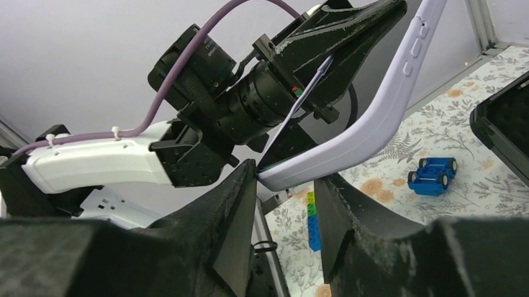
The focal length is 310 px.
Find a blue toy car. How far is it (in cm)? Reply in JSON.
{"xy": [432, 176], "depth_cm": 50.6}
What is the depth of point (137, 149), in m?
0.33
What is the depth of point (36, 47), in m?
0.58
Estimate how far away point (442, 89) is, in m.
0.76
